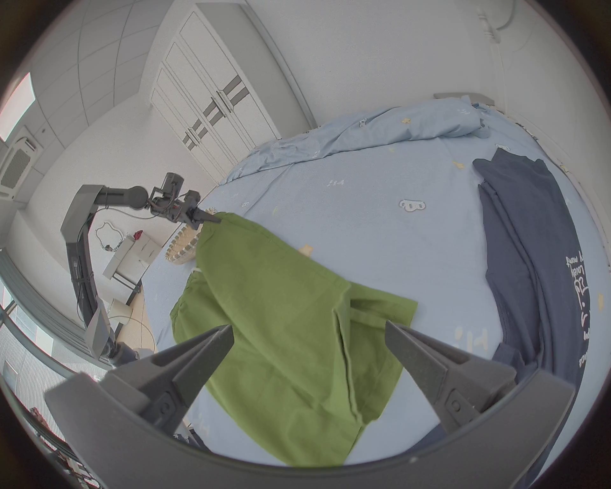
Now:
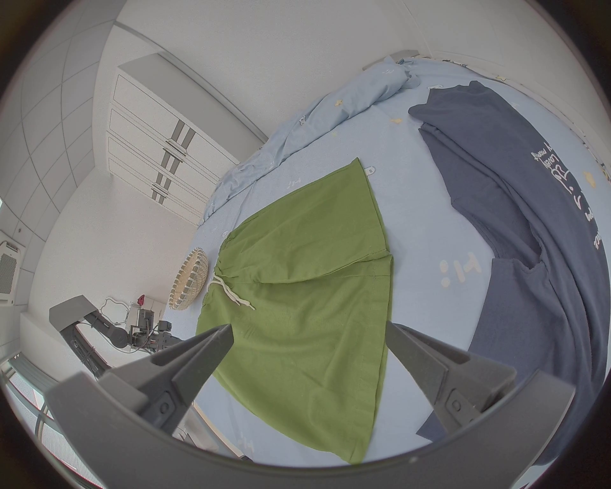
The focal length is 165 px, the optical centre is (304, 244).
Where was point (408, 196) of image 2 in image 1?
[450, 249]
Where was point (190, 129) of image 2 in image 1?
[245, 88]
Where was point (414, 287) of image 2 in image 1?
hidden
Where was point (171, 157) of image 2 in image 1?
[216, 108]
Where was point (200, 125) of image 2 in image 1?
[255, 87]
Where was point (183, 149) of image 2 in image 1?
[230, 104]
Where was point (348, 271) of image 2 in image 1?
[370, 302]
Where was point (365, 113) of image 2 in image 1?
[428, 142]
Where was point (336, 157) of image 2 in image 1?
[388, 175]
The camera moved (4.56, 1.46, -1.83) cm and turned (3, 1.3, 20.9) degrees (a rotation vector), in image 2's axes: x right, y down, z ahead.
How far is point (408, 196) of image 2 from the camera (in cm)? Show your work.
Match in image 1: (450, 249)
Lens distortion: too large to triangulate
Depth ≈ 22.6 cm
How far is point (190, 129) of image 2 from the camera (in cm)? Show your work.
Match in image 1: (245, 88)
Lens distortion: too large to triangulate
Depth ≈ 99.5 cm
